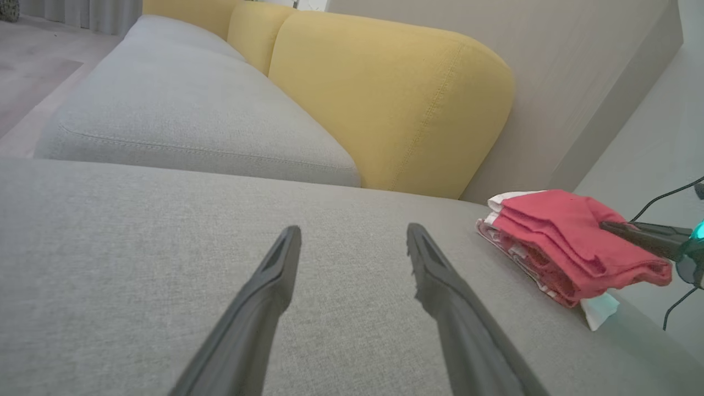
Comparing the spot at pixel (x=328, y=25) and the spot at pixel (x=425, y=128), the more distant object is the spot at pixel (x=328, y=25).
From the viewpoint, the spot at pixel (x=273, y=32) is farther than the spot at pixel (x=554, y=53) by approximately 696 millimeters.
In camera coordinates, the spot at pixel (x=559, y=296) has a depth of 316 millimeters.
